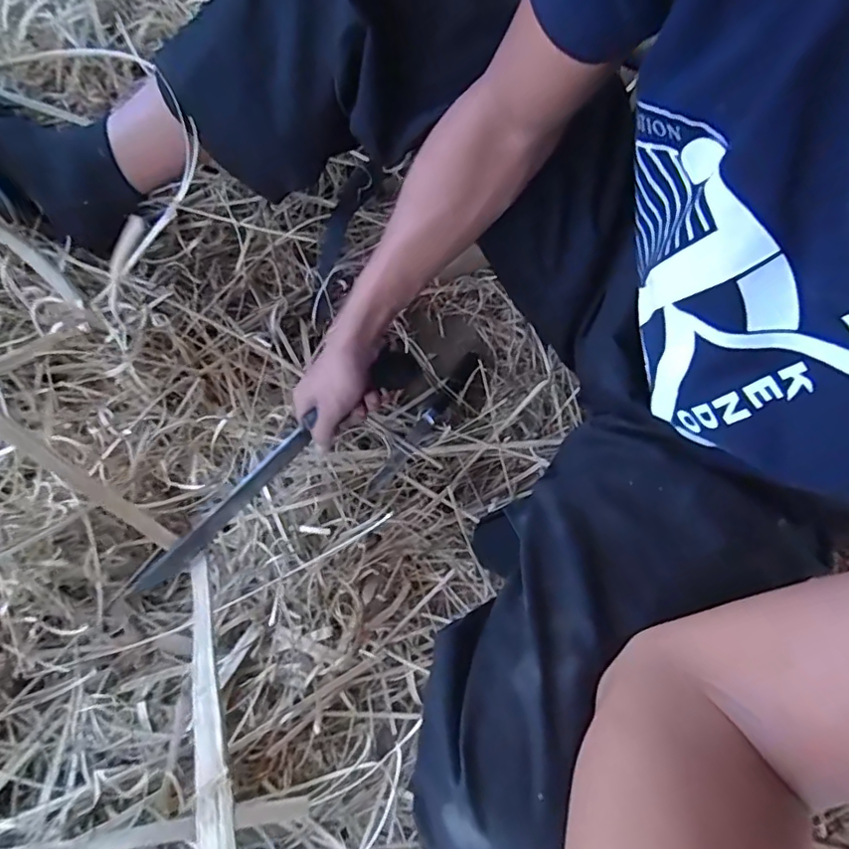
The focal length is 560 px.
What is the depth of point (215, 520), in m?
0.57
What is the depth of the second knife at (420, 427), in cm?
67.3
